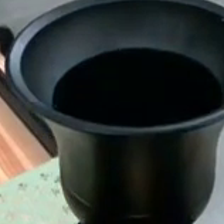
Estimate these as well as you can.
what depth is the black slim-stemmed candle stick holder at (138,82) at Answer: Roughly 3.8 in.
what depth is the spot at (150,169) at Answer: Roughly 2.8 in.
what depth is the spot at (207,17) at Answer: Roughly 3.4 in.
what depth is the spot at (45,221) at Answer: Roughly 11.1 in.
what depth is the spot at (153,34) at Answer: Roughly 3.7 in.
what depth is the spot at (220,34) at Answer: Roughly 3.4 in.
